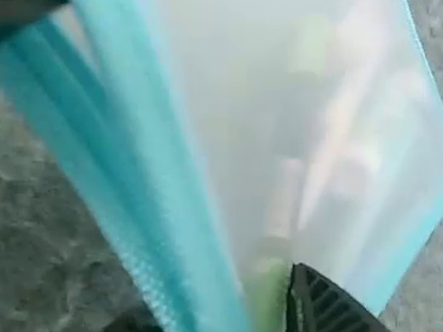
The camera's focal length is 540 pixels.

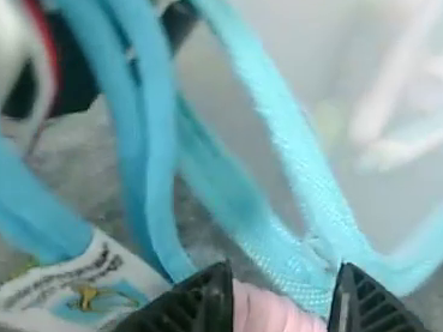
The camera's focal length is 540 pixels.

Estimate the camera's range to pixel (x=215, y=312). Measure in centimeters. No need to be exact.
12 centimetres.
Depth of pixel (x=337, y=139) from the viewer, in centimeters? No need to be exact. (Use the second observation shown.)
25 centimetres.
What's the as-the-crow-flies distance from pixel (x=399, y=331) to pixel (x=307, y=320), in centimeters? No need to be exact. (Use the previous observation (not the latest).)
13 centimetres.
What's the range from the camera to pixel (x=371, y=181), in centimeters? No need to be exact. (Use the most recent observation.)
25 centimetres.
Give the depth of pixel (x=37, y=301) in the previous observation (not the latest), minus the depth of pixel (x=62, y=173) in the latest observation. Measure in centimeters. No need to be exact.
-6 centimetres.
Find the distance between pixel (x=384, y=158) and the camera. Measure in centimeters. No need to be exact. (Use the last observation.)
25 centimetres.
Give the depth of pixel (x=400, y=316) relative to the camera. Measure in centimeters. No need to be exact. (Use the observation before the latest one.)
23 centimetres.
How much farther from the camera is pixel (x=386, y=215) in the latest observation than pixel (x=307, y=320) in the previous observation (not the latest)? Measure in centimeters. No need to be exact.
13 centimetres.
